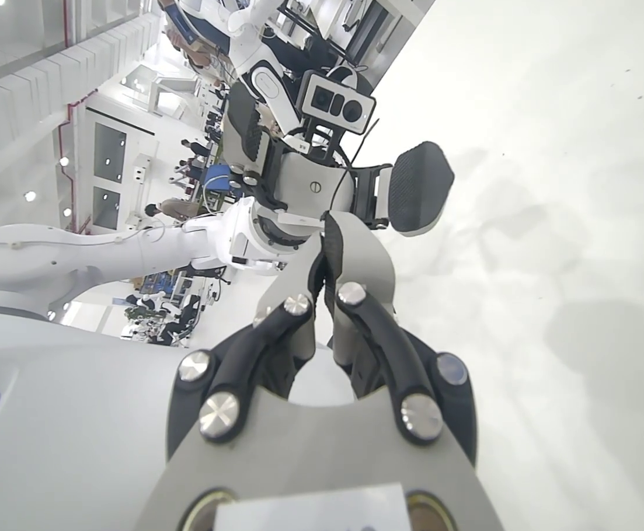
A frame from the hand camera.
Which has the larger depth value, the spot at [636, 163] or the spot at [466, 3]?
the spot at [466, 3]
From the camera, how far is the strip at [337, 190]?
~20.7 cm
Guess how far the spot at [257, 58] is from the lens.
~138.6 cm
